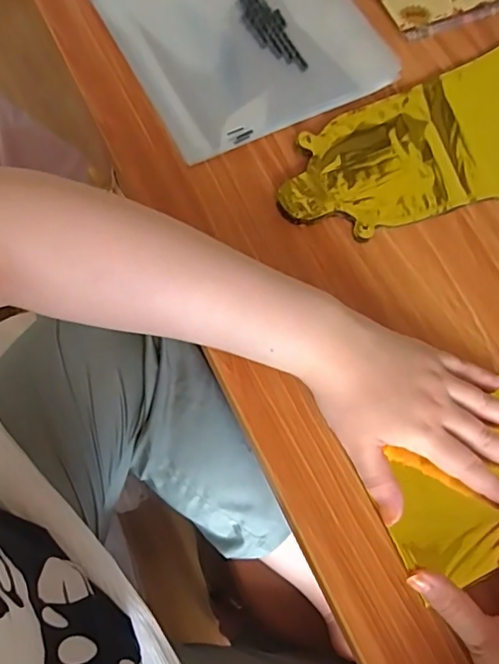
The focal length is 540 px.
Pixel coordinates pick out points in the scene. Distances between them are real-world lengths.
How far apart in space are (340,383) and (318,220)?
158 mm

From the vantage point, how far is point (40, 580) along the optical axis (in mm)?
372

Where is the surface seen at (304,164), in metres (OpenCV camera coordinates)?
(0.043, -0.132, 0.459)

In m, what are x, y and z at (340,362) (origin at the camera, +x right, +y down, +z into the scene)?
(0.057, 0.021, 0.342)

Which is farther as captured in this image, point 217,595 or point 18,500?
point 217,595

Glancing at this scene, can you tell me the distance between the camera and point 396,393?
0.350 meters

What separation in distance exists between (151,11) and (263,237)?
0.796 ft

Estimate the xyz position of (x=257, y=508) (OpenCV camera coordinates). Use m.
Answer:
(0.008, 0.194, 0.564)

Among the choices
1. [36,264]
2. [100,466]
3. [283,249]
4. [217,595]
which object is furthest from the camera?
[217,595]

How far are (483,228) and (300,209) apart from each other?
0.148 m

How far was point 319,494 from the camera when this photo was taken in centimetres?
35.5

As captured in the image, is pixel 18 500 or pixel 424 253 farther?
pixel 18 500

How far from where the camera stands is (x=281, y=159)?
0.470 meters

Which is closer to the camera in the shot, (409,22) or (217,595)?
(409,22)

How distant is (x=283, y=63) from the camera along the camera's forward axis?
502 mm

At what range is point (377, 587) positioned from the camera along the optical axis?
33.6 centimetres

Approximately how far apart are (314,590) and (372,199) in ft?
1.348

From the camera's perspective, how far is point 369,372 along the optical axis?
0.344m

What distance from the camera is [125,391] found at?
0.552 m

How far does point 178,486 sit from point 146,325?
265 mm

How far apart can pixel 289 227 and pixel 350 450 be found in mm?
186

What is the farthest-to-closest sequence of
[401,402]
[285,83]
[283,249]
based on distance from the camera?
[285,83] > [283,249] > [401,402]

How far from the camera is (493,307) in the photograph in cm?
42.9
